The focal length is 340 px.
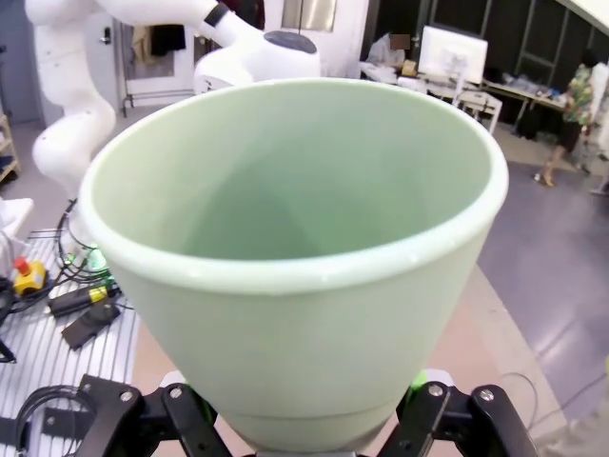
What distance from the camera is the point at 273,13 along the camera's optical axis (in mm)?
3195

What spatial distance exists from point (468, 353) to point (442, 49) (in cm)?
269.9

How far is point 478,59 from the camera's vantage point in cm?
242.8

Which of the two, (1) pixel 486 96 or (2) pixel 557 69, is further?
(2) pixel 557 69

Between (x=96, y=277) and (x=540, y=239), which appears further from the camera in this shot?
(x=540, y=239)

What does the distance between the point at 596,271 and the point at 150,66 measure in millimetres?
4855

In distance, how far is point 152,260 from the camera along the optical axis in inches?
1.79

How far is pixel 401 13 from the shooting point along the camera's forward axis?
3.37 m

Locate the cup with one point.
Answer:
[285, 268]

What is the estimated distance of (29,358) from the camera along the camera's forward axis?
21.95 inches

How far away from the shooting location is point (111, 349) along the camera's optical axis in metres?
0.62

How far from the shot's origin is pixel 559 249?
7.288 feet

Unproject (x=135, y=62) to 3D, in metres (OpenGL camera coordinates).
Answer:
(-1.912, 2.003, -3.172)

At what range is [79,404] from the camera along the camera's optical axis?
504 mm

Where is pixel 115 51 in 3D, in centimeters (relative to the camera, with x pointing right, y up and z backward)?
(-207.2, 205.6, -294.3)

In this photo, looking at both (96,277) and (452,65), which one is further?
(452,65)

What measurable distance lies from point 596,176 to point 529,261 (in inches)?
129.62

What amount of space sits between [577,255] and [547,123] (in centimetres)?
317.7
